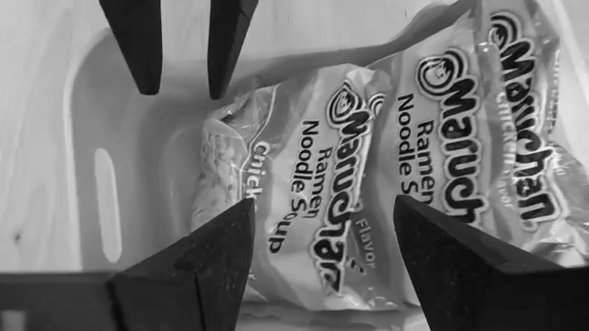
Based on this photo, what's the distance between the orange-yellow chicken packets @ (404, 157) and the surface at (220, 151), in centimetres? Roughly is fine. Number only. 9
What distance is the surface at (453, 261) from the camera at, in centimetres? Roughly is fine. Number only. 7
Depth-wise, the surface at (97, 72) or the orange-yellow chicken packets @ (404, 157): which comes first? orange-yellow chicken packets @ (404, 157)
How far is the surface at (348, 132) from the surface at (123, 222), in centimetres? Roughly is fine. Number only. 14
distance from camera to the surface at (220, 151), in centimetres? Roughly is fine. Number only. 16
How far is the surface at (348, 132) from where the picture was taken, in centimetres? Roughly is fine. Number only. 13
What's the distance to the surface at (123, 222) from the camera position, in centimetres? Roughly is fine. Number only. 18
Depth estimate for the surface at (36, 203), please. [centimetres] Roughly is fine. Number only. 17
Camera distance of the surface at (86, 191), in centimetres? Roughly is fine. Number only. 18
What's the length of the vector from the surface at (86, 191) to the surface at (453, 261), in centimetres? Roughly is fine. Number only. 20
